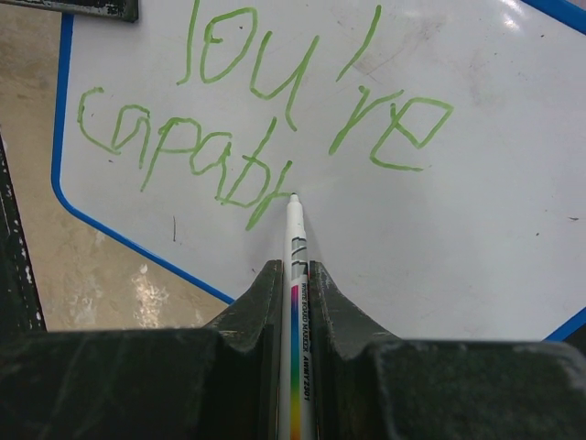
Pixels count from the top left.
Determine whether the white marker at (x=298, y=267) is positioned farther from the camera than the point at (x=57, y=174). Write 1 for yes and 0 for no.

0

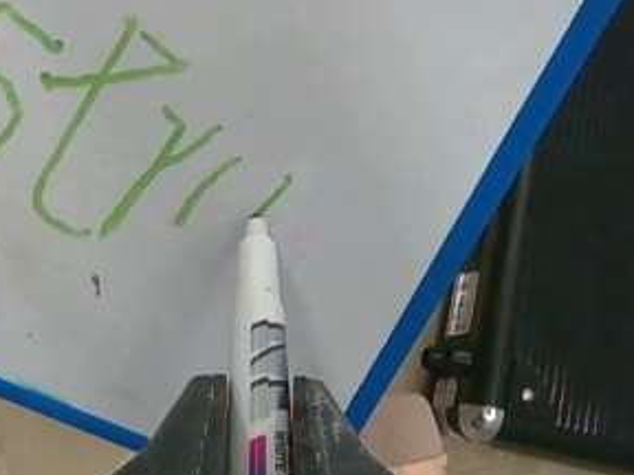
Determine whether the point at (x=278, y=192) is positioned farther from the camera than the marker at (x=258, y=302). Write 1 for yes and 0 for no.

1

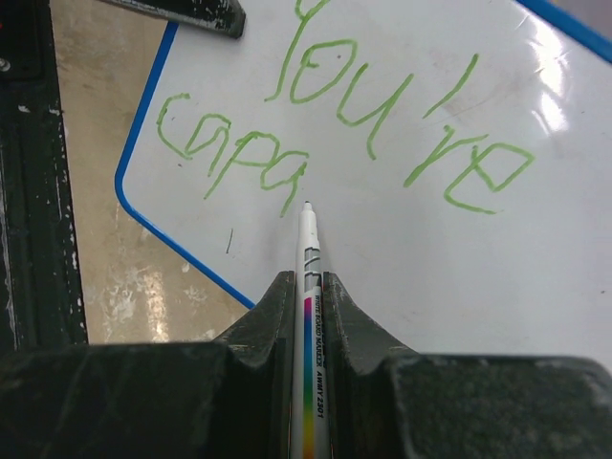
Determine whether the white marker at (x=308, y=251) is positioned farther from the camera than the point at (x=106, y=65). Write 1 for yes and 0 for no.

0

